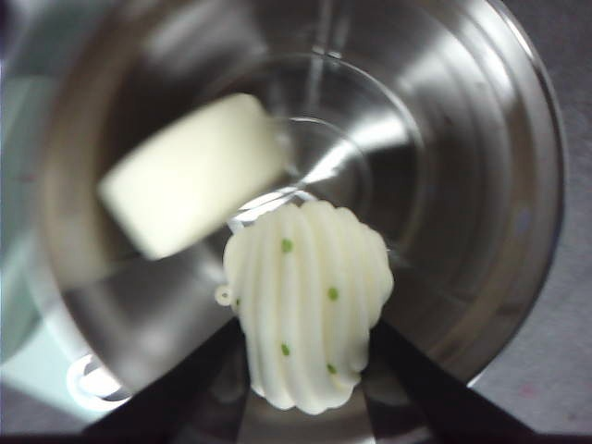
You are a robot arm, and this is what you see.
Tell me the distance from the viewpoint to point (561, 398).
About 11.0 inches.
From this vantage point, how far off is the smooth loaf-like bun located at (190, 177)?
The smooth loaf-like bun located at (190, 177) sits about 5.4 inches away.
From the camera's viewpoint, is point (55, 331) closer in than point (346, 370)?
No.
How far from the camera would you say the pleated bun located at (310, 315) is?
Its depth is about 4.0 inches.
